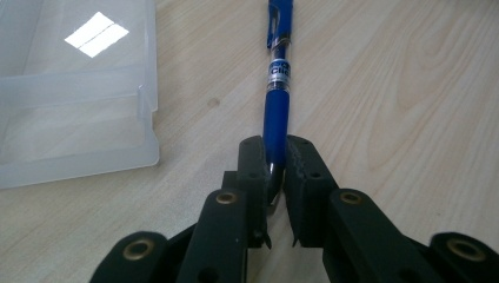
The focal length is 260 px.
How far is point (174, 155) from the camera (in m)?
0.117
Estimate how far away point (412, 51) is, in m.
0.161
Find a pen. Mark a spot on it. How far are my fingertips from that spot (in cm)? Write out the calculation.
Where the fingertips would meet: pixel (271, 158), depth ≈ 11.4 cm
Pen: pixel (278, 152), depth ≈ 9.8 cm
Forward = object depth − fingertip depth = 9.8 − 11.4 = -1.6 cm
Right of the fingertips ≈ 0.1 cm
Down from the fingertips ≈ -0.3 cm
Straight-line distance = √(forward² + right² + down²) = √((-1.6)² + 0.1² + (-0.3)²) = 1.6 cm
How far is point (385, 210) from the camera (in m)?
0.111
